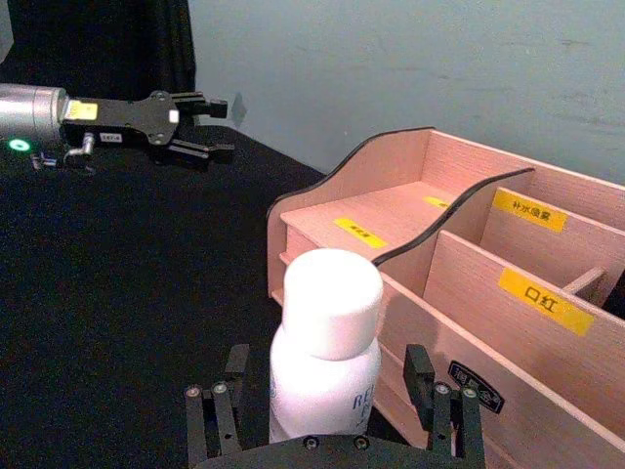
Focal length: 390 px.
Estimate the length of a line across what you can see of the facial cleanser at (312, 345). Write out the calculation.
Actual size ~ 4.3 cm
Opposite edges: (272, 344), (379, 347)
Size in pixels = sqrt((379 - 272)**2 + (347 - 344)**2) = 107 px
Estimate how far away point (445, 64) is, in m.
0.434
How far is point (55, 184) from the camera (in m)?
0.550
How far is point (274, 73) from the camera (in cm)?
70.4
